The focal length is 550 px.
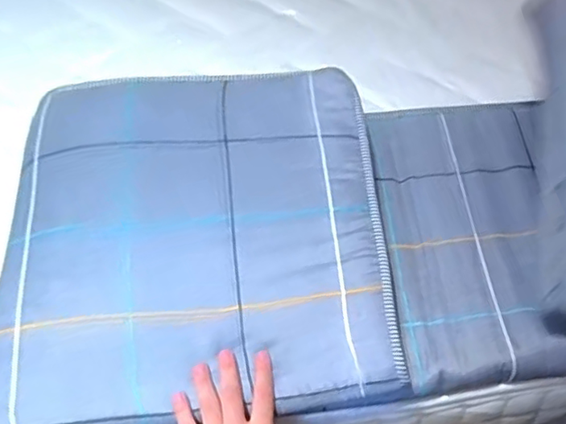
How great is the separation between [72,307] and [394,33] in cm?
68.8

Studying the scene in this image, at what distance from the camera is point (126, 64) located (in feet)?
3.357

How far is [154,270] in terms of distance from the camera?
2.003 ft

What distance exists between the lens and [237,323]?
0.580 m

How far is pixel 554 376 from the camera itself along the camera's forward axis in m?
0.567

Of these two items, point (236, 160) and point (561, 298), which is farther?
point (236, 160)

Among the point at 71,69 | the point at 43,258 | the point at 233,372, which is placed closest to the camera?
the point at 233,372

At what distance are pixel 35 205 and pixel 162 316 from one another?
182 mm

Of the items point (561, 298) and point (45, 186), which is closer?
point (561, 298)

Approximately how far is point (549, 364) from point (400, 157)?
32.8cm

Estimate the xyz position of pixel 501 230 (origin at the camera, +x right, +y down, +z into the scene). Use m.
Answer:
(0.265, 0.022, 0.644)

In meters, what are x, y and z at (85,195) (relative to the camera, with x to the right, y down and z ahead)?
(-0.200, -0.010, 0.650)

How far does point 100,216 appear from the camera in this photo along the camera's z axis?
63.6 cm

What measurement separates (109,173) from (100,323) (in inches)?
6.74

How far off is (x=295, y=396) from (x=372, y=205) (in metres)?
0.234

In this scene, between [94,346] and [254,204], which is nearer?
[94,346]

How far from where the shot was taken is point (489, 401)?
0.582 metres

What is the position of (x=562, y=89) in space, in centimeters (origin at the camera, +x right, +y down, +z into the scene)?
(29.3, -12.8, 56.5)

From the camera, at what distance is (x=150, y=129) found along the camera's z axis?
693 mm

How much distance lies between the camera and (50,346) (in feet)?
1.863

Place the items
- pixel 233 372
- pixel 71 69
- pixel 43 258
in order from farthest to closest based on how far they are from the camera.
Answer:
pixel 71 69
pixel 43 258
pixel 233 372

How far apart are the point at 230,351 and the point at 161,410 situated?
86 millimetres

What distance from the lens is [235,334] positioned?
0.578m
